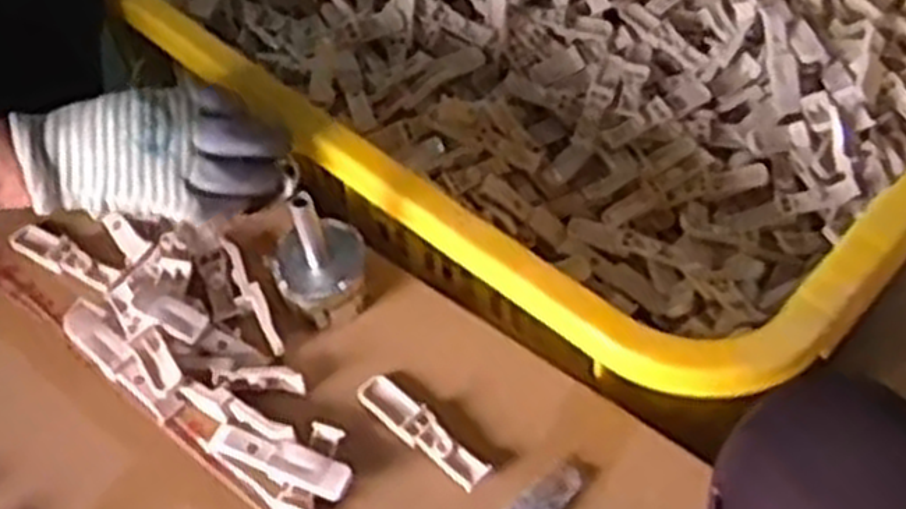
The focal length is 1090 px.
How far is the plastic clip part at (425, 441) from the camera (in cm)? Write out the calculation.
Opposite edges: (365, 382), (483, 480)
Real size: about 9.6 cm
Size in the image = sqrt((483 - 365)^2 + (480 - 382)^2) = 153 px
Distance from the camera = focal length * real size / size in the image = 1090 * 9.6 / 153 = 68.4 cm
